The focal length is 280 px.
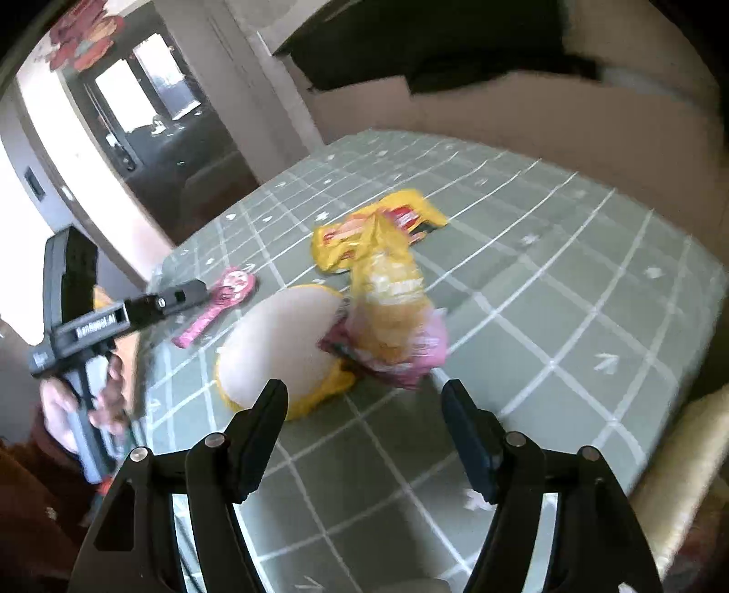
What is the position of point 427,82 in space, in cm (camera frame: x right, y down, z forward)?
(9.1, -32.3, 29.7)

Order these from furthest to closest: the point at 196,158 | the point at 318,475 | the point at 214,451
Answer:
the point at 196,158 > the point at 318,475 > the point at 214,451

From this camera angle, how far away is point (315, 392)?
147 millimetres

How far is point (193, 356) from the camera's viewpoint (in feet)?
0.724

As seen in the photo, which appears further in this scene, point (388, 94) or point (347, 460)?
point (388, 94)

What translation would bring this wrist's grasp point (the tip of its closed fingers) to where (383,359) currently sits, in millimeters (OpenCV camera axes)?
(9, -12, 3)

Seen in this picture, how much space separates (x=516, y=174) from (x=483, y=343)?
0.204 meters

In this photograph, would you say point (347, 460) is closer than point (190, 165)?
Yes

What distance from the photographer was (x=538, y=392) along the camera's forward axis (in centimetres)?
11.7

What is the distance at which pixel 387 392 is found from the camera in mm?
147

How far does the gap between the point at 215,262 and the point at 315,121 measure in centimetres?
63.9

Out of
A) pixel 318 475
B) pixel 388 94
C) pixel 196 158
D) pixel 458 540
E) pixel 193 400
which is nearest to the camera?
pixel 458 540

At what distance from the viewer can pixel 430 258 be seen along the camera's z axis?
20.0 cm

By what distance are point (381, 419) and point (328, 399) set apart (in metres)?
0.035

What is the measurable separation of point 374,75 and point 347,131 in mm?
247

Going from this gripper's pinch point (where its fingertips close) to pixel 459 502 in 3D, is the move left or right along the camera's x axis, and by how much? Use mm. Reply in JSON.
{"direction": "right", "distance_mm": 42}

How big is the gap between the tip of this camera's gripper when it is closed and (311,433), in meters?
0.047

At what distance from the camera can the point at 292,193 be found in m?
0.373

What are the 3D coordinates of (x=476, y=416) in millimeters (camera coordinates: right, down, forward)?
(37, 35, 82)

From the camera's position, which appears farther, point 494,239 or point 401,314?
point 494,239

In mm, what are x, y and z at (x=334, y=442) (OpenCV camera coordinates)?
(-15, 71, 137)

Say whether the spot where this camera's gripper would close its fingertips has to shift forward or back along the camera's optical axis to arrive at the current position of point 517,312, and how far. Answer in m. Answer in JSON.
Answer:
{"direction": "forward", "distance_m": 0.019}

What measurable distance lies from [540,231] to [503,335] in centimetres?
10.2

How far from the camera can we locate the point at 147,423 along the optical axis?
186mm

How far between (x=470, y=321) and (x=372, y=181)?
0.752 feet

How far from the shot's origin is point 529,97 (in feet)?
0.650

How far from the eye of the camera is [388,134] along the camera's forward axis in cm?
42.8
